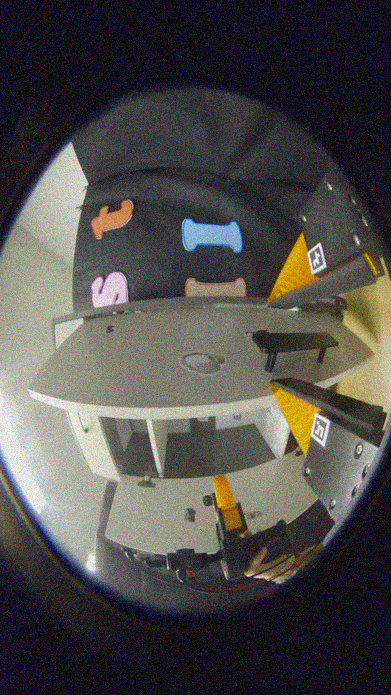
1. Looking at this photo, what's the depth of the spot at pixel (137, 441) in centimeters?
Close to 59.8 cm.
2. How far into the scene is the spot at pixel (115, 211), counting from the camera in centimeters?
53.9 cm, roughly.
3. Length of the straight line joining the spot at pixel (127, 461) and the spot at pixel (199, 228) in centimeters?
It comes to 95.2 cm.
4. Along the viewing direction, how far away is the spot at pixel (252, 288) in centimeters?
Roughly 68.7 cm.
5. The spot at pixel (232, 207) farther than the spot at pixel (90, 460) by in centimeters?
The gap is 24.2 cm.
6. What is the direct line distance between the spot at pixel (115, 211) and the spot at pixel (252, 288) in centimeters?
Just about 81.2 cm.
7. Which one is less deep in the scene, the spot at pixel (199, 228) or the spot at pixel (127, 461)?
That would be the spot at pixel (127, 461).
